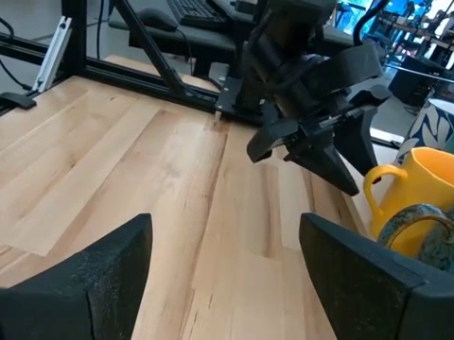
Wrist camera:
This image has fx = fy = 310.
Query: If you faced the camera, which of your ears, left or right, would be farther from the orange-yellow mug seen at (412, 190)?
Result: Right
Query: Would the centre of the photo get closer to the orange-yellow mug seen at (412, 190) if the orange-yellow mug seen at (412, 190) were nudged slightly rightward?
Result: No
